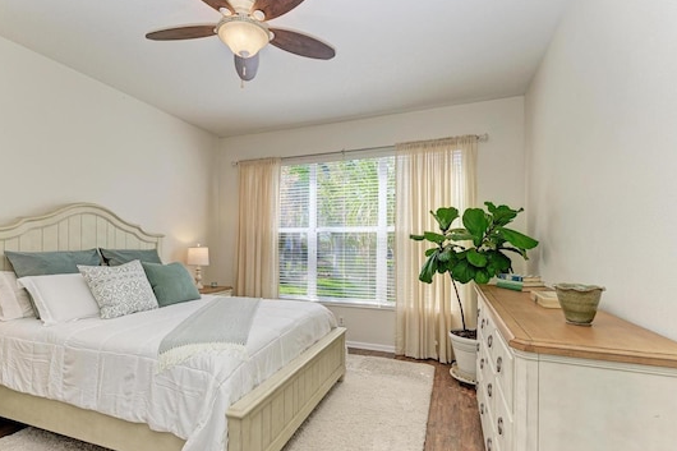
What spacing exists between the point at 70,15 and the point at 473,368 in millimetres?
3880

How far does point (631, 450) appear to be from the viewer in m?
0.98

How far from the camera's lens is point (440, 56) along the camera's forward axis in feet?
9.30

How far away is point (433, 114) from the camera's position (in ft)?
12.7

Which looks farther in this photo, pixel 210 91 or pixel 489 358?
pixel 210 91

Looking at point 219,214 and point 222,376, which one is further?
point 219,214

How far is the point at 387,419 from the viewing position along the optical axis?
2.33m

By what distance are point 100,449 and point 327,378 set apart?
1485 millimetres

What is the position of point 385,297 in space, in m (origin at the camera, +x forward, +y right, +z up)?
(3.96, 0.52, -0.83)

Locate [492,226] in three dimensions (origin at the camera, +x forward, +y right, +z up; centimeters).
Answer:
(277, 119, -2)

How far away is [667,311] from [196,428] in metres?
1.85

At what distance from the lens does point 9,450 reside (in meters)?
1.84

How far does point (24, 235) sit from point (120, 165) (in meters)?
1.13

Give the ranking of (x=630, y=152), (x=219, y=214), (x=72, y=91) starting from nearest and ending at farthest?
(x=630, y=152), (x=72, y=91), (x=219, y=214)

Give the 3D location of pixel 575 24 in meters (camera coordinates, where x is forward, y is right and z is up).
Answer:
(2.12, 1.35, 1.14)

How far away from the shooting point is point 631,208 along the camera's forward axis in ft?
4.65

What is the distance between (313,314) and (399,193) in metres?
1.87

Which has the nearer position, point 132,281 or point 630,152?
point 630,152

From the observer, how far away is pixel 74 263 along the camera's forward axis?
8.33 feet

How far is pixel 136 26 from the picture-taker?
91.3 inches

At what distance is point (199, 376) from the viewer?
151 cm

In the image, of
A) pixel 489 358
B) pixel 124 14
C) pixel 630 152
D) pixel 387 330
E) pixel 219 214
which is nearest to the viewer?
pixel 630 152

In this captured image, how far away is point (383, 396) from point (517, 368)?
1.80m
